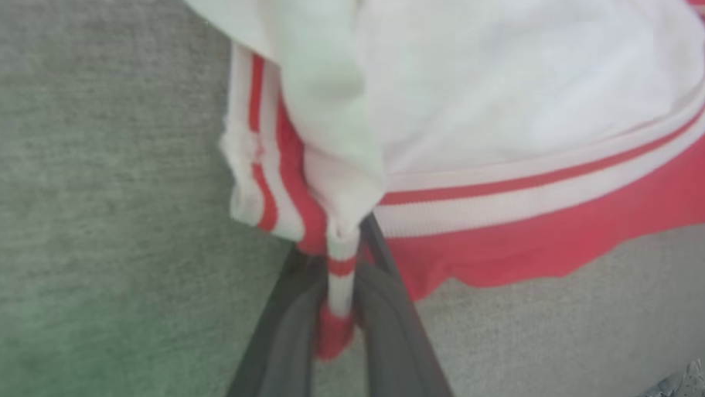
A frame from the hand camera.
1. What distance is pixel x=115, y=114 from the camera at?
A: 8 mm B: 31 mm C: 61 mm D: 16 mm
C
2. Please compute the straight-line distance between pixel x=115, y=114 and pixel x=131, y=377.
A: 94 mm B: 50 mm
B
3. the camera and pixel x=157, y=354 less than 30 mm apart?
A: No B: Yes
A
4. How far apart are pixel x=100, y=228 and pixel x=157, y=354 in real space, point to point?
A: 95 mm B: 27 mm C: 14 mm D: 51 mm
B
